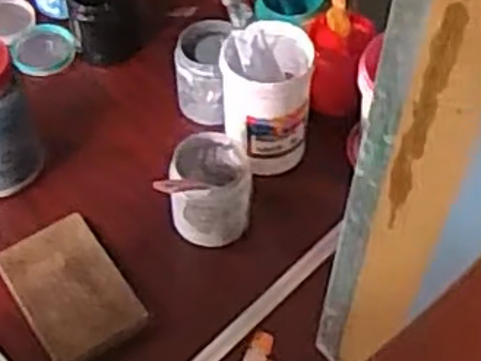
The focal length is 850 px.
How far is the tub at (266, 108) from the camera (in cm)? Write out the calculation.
Opposite edges: (265, 20), (265, 176)
Actual span ≈ 17.2 cm
Span in the image = 176 − 20 = 156 px
Depth = focal length × actual span / span in the image = 850 × 17.2 / 156 = 93.7 cm
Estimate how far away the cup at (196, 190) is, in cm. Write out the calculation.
Opposite edges: (202, 131), (202, 248)
Actual span ≈ 12.4 cm
Span in the image = 248 − 131 = 117 px
Depth = focal length × actual span / span in the image = 850 × 12.4 / 117 = 90.1 cm
